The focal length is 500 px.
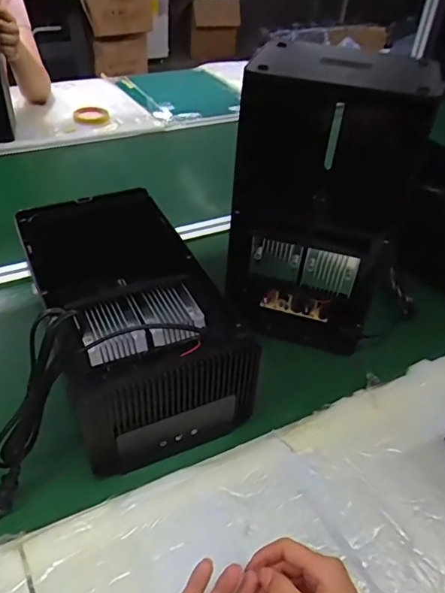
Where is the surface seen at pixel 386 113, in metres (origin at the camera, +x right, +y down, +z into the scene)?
(0.195, -0.217, 0.608)

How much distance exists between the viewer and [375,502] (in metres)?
0.531

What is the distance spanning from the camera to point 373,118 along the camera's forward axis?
64.3cm

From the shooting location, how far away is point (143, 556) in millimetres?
467

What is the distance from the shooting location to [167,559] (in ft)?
1.531

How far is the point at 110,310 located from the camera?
573mm

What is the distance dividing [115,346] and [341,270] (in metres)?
0.300

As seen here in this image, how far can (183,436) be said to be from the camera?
0.548 m

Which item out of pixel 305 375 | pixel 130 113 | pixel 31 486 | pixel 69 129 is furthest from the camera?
pixel 130 113

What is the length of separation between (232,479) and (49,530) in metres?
0.190

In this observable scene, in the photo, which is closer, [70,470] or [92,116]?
[70,470]

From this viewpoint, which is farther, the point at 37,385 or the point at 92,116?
the point at 92,116

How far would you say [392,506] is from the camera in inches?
20.69

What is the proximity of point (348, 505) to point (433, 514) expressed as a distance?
8.6 centimetres

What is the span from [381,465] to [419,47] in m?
1.298

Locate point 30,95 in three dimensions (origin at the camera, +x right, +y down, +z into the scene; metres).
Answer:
(-0.498, -0.519, 1.302)

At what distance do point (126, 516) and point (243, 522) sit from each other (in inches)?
4.62

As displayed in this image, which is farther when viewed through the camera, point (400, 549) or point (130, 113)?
point (130, 113)

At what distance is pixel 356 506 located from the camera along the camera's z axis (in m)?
0.525

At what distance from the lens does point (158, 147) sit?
1.067 meters

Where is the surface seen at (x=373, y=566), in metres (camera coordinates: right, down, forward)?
(0.145, 0.259, 0.478)

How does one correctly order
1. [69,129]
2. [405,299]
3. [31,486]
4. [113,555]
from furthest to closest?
[69,129] > [405,299] > [31,486] > [113,555]

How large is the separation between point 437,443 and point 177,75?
4.738ft
